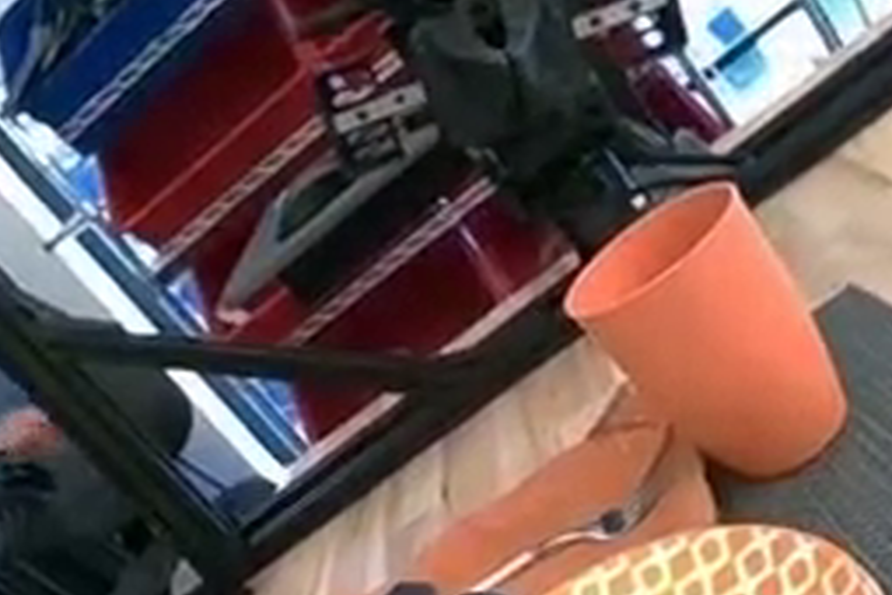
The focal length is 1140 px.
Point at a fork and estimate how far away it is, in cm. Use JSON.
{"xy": [603, 523], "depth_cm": 50.2}
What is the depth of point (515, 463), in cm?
64.8
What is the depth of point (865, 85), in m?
0.687
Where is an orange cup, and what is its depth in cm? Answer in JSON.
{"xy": [687, 302], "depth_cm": 42.4}
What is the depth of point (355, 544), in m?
0.731
